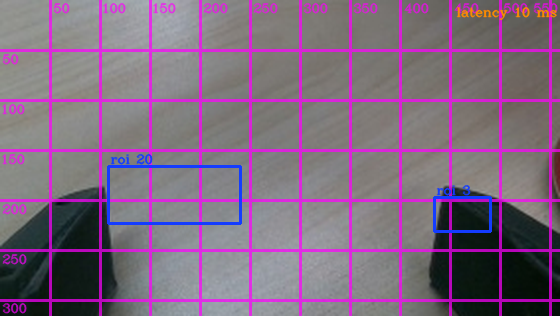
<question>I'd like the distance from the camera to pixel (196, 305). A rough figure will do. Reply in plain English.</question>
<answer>The distance from the camera to pixel (196, 305) is 96 millimeters.</answer>
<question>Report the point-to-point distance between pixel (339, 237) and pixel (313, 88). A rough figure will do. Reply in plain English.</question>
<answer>Taking depth into account, pixel (339, 237) and pixel (313, 88) are 50 millimeters apart.</answer>
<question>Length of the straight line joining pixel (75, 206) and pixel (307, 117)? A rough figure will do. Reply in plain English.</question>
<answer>The 3D distance between pixel (75, 206) and pixel (307, 117) comes to 74 millimeters.</answer>
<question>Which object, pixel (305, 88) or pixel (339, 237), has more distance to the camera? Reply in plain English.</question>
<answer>Of the pair pixel (305, 88) and pixel (339, 237), the one farther out is pixel (305, 88).</answer>
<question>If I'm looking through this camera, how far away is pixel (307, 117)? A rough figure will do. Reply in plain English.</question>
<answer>Pixel (307, 117) sits 130 millimeters from the camera.</answer>
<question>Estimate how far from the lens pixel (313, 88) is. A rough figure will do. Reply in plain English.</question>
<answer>The picture puts pixel (313, 88) at a depth of 137 millimeters.</answer>
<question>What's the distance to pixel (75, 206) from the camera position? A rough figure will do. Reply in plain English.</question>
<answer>From the look of it, pixel (75, 206) is 75 millimeters from the camera.</answer>
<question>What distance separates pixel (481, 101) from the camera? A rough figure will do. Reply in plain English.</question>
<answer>Relative to the camera, pixel (481, 101) sits at a depth of 140 millimeters.</answer>
